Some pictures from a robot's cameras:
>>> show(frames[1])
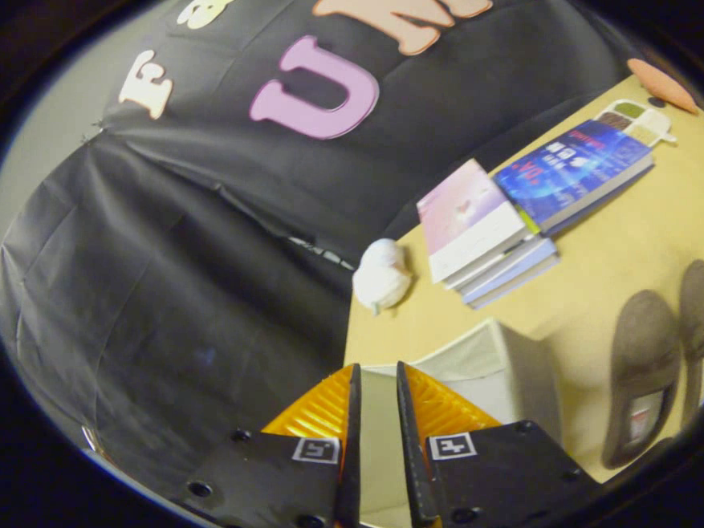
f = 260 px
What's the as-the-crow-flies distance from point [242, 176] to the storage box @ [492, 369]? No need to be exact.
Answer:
868 mm
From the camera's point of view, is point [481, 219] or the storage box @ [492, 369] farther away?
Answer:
Point [481, 219]
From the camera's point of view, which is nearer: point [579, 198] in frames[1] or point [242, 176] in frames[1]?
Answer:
Point [579, 198] in frames[1]
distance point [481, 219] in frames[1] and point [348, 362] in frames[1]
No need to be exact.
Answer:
493 mm
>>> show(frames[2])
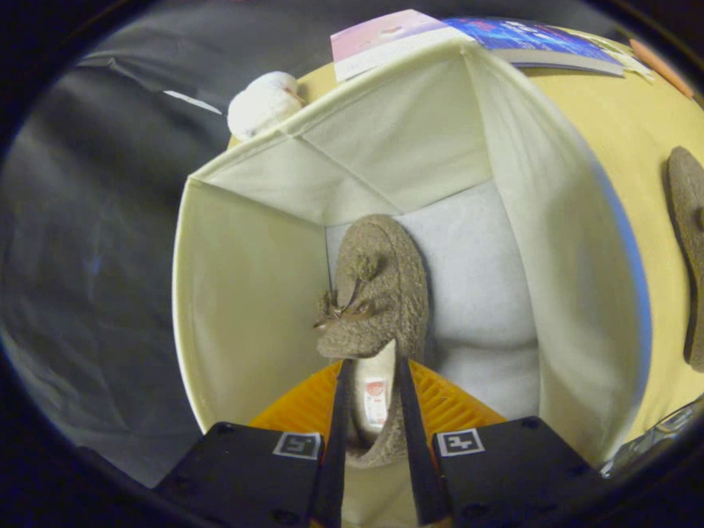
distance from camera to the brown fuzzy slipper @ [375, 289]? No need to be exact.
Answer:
174 mm
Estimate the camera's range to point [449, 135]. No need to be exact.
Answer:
122 mm
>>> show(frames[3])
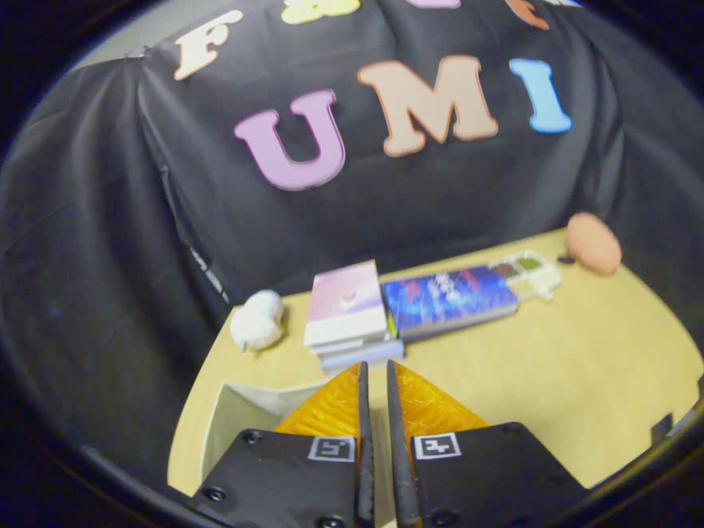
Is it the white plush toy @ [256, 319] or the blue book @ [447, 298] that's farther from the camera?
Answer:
The white plush toy
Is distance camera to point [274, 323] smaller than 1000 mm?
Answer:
Yes
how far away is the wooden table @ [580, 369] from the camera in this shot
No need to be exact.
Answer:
273 mm
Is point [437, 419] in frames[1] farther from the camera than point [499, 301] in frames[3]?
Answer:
No
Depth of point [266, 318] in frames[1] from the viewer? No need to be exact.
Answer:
697 mm
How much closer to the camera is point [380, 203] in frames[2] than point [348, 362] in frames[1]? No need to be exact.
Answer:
419 mm
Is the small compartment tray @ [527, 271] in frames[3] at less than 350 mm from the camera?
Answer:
No
